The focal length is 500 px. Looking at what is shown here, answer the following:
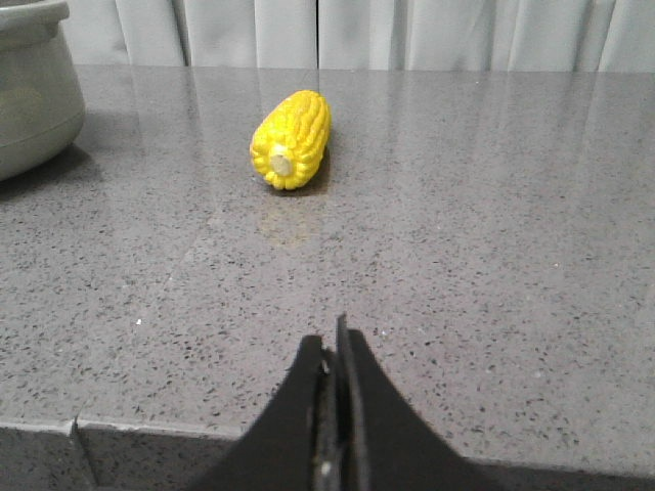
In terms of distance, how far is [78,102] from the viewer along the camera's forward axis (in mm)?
411

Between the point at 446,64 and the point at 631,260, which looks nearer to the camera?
the point at 631,260

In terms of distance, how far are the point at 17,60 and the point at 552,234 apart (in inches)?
14.26

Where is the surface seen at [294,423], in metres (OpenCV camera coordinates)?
(-0.005, 0.029, 0.077)

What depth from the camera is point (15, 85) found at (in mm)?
342

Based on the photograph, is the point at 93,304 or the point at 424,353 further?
the point at 93,304

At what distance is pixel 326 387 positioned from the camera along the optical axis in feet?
0.302

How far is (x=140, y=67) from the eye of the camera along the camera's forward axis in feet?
2.480

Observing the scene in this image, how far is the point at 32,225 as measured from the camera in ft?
1.065

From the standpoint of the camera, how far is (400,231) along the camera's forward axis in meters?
0.313

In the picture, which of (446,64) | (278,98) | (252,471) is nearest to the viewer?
(252,471)

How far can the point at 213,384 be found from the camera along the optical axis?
20.5 cm

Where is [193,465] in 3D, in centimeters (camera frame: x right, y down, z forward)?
(-4.9, 8.7, 19.1)

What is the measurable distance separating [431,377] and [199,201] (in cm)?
21.4

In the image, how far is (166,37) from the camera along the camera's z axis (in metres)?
0.737

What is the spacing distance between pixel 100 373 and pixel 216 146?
27.8 centimetres

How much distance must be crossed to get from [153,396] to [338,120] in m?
0.379
